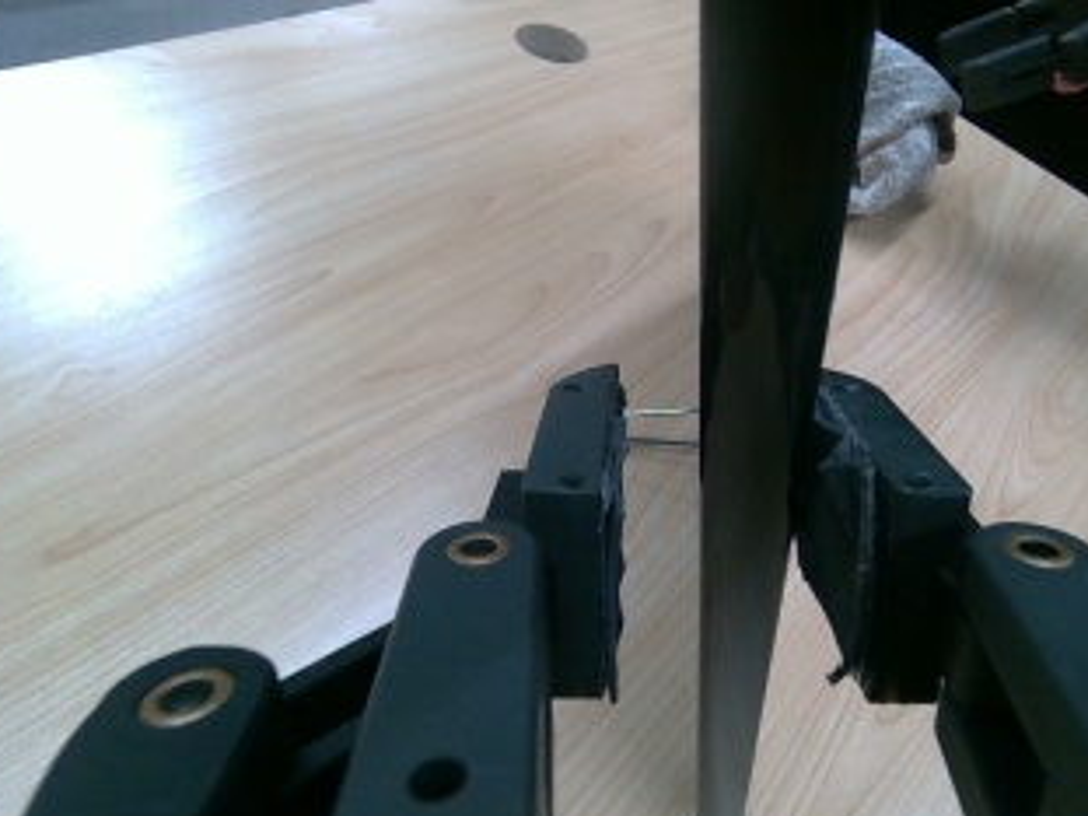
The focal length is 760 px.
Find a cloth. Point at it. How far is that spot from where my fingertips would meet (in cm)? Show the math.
Where the fingertips would meet: at (700, 434), depth ≈ 11.2 cm
Cloth: at (907, 141), depth ≈ 44.6 cm
Ahead = object depth − fingertip depth = 44.6 − 11.2 = 33.4 cm
Right of the fingertips ≈ 15.2 cm
Down from the fingertips ≈ -16.6 cm
Distance = √(ahead² + right² + down²) = √(33.4² + 15.2² + (-16.6)²) = 40.3 cm
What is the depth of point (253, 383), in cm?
28.4
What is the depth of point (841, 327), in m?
0.396
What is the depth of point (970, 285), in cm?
45.0
